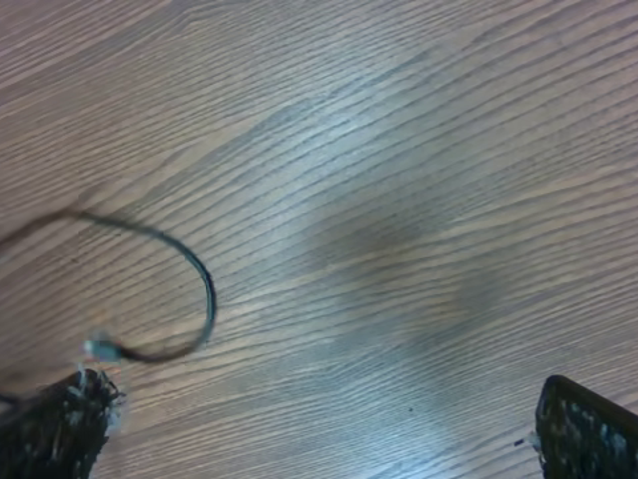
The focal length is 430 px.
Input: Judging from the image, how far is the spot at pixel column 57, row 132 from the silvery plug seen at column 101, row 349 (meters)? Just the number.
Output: 0.172
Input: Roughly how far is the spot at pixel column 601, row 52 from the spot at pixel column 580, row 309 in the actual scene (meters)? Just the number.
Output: 0.180
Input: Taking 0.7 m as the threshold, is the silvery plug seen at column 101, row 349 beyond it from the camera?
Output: No.
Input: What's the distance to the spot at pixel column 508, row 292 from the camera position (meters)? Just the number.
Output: 0.311
